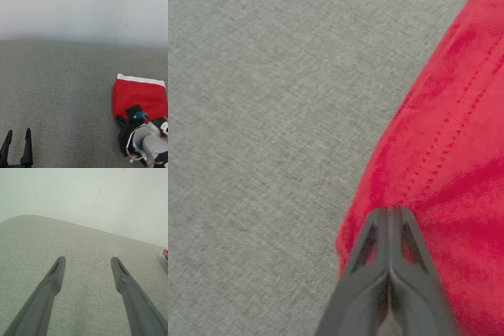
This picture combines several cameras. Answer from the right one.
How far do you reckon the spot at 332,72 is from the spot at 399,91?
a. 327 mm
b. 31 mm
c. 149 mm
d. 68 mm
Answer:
b
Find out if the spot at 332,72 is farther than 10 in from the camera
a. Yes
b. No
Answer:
b
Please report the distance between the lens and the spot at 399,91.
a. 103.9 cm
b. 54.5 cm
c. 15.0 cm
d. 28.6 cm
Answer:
c
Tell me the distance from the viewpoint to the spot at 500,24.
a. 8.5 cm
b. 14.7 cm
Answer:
b
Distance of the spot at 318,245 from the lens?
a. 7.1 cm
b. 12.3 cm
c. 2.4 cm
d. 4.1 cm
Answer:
b
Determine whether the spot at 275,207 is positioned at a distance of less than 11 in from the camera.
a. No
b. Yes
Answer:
b
